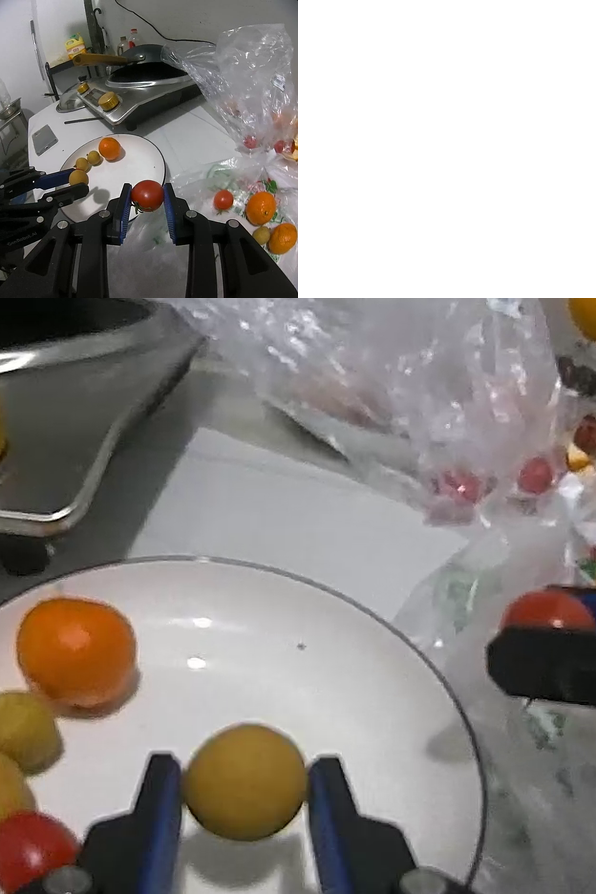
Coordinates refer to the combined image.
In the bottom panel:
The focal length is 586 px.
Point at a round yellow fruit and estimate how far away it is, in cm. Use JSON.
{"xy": [244, 782], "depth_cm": 11.0}
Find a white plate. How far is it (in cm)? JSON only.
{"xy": [339, 623], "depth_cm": 22.0}
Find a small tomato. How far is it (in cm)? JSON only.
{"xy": [31, 850], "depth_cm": 13.1}
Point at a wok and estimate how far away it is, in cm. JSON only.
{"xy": [5, 326], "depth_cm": 28.9}
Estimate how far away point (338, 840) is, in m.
0.091
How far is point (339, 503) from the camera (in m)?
0.355
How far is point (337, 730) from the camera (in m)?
0.203
